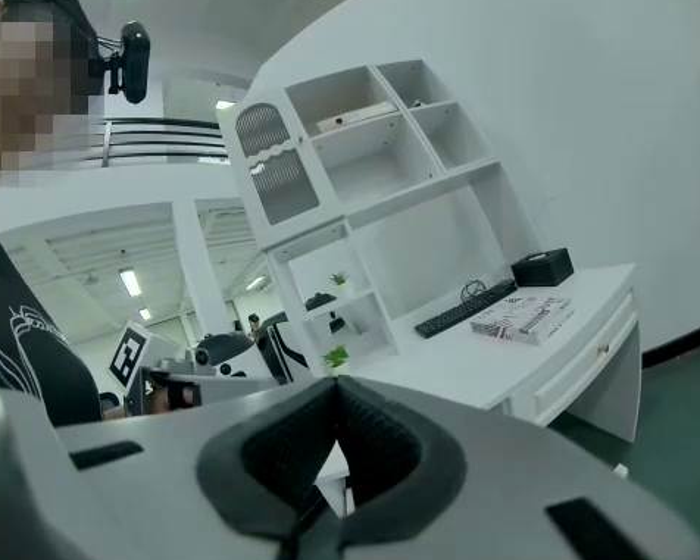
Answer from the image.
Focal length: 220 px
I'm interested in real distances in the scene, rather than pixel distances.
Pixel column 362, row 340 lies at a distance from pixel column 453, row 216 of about 31.7in.
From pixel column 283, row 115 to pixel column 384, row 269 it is 36.8in.
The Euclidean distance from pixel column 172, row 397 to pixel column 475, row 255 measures 50.0in.
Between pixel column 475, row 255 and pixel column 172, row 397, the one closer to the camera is pixel column 172, row 397.
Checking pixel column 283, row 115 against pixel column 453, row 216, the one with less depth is pixel column 283, row 115.
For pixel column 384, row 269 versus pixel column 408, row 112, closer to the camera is pixel column 408, row 112.
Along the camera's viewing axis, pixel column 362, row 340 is 35.8in out.
